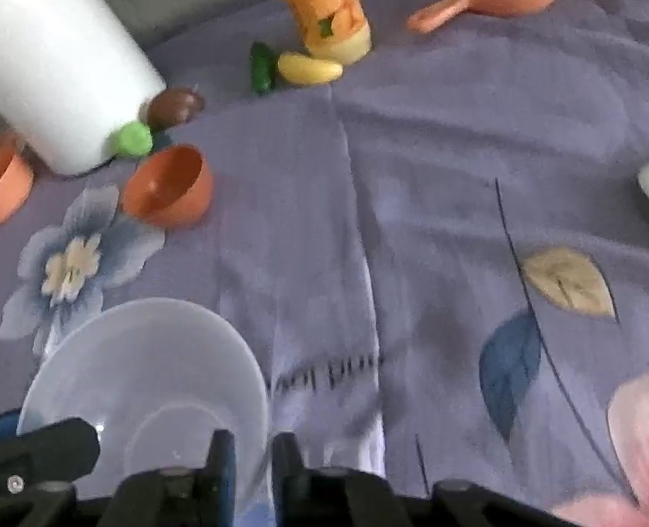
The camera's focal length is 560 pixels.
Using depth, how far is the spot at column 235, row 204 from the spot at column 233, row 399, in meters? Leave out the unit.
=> 0.238
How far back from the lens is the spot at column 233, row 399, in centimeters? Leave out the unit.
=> 15.8
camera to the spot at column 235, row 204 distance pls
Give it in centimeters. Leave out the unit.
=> 38.0
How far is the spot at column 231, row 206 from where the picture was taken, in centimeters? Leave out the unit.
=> 38.0
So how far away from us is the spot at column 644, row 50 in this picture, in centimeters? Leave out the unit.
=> 32.7
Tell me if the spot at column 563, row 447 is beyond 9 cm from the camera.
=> yes
